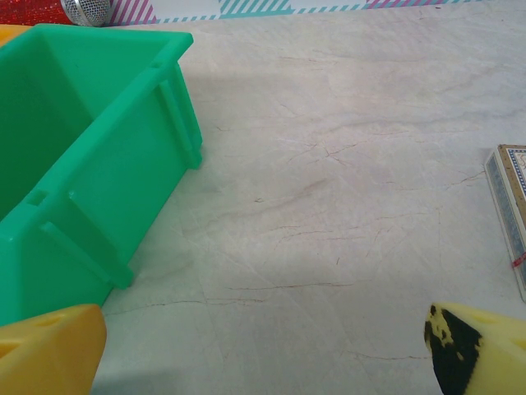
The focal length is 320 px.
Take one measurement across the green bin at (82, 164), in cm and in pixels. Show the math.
Real size ~ 16.5 cm
Edges: (101, 29), (101, 304)
Size in pixels = 304 - 29 = 275 px
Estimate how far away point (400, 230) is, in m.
0.18
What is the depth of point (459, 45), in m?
0.28
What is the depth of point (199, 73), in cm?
30.5
